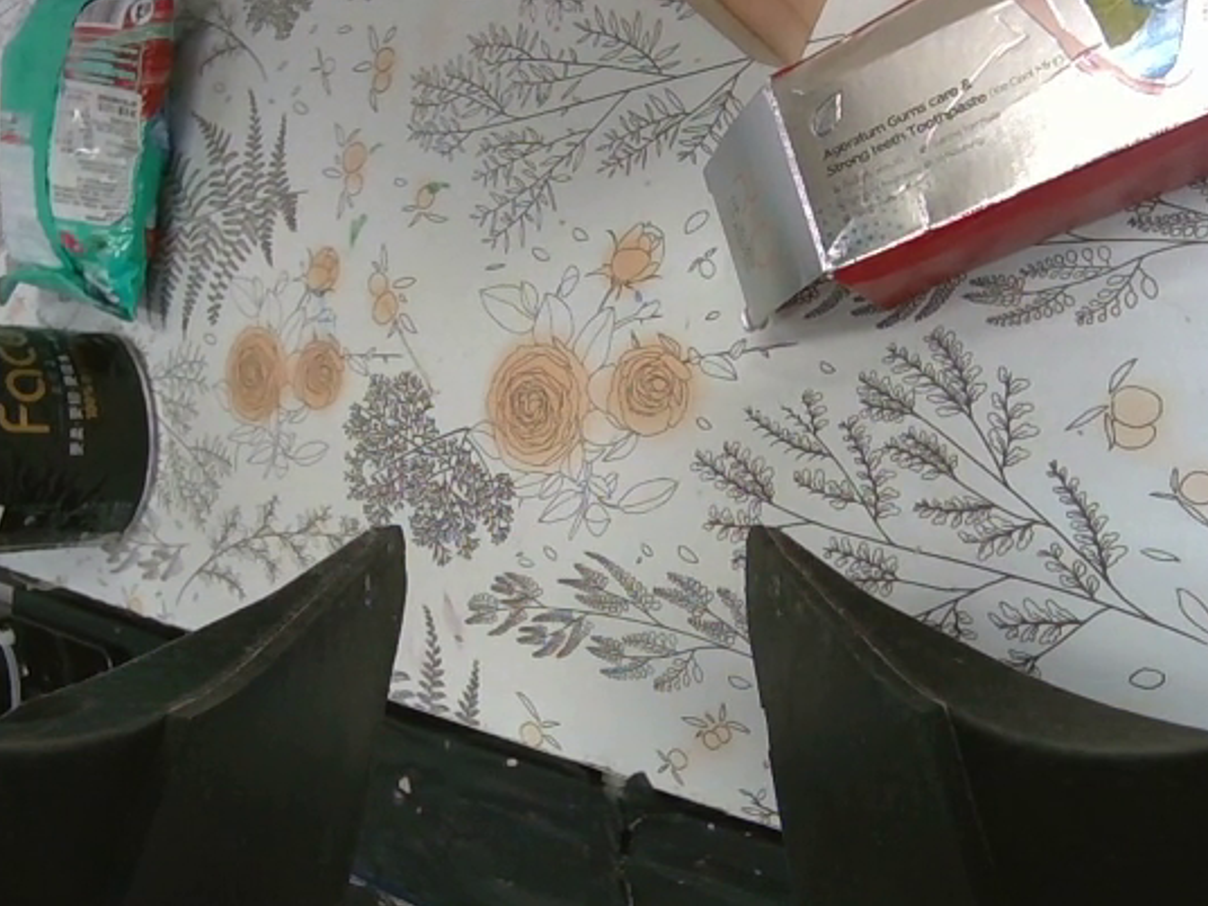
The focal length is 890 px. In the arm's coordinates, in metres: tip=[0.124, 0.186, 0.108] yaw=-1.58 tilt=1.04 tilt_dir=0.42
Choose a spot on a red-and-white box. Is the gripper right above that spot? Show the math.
Red-and-white box: pixel (1008, 111)
Where the gripper would land: (796, 521)
Error right in the picture ~ 0.058 m
Error up in the picture ~ 0.082 m
Picture right, in the arm's axes = (cos(yaw), sin(yaw)) = (cos(-1.58), sin(-1.58)) = (-0.009, -1.000)
Picture up, in the arm's axes = (-sin(yaw), cos(yaw)) = (1.000, -0.009)
Move = error right * picture right + error up * picture up = 0.058 * (-0.009, -1.000) + 0.082 * (1.000, -0.009) = (0.081, -0.059) m
New position = tip + move = (0.124, 0.186) + (0.081, -0.059) = (0.205, 0.127) m
Length of the move = sqrt(0.081**2 + (-0.059)**2) = 0.100 m
Lined up (within 0.02 m)? 0.100 >= 0.02, so no
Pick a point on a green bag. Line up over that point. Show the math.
Green bag: pixel (86, 125)
Where the gripper would land: (796, 521)
Error right in the picture ~ -0.303 m
Error up in the picture ~ 0.161 m
Picture right, in the arm's axes = (cos(yaw), sin(yaw)) = (cos(-1.58), sin(-1.58)) = (-0.009, -1.000)
Picture up, in the arm's axes = (-sin(yaw), cos(yaw)) = (1.000, -0.009)
Move = error right * picture right + error up * picture up = -0.303 * (-0.009, -1.000) + 0.161 * (1.000, -0.009) = (0.164, 0.302) m
New position = tip + move = (0.124, 0.186) + (0.164, 0.302) = (0.288, 0.488) m
Length of the move = sqrt(0.164**2 + 0.302**2) = 0.344 m
Lined up already (within 0.02 m)? 0.344 >= 0.02, so no
